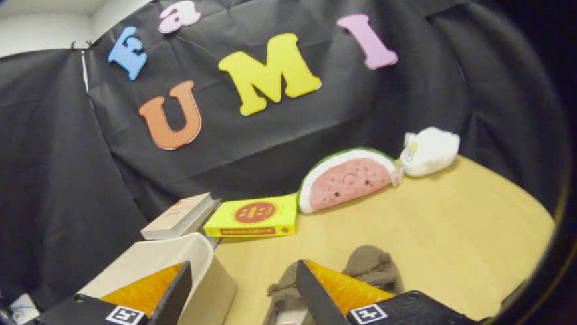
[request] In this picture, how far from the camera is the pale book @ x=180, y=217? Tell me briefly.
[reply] Estimated at 0.575 meters.
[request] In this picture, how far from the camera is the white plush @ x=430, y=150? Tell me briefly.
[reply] Estimated at 0.537 meters.
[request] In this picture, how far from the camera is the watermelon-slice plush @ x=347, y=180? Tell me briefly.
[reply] Estimated at 0.576 meters.
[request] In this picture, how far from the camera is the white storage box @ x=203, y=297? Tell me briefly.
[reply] Estimated at 0.238 meters.
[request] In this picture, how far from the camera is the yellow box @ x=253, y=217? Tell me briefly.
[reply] Estimated at 0.573 meters.
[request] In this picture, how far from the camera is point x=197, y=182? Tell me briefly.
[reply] Estimated at 0.932 meters.
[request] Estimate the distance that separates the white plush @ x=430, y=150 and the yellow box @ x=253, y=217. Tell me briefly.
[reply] Somewhere around 0.569 meters.
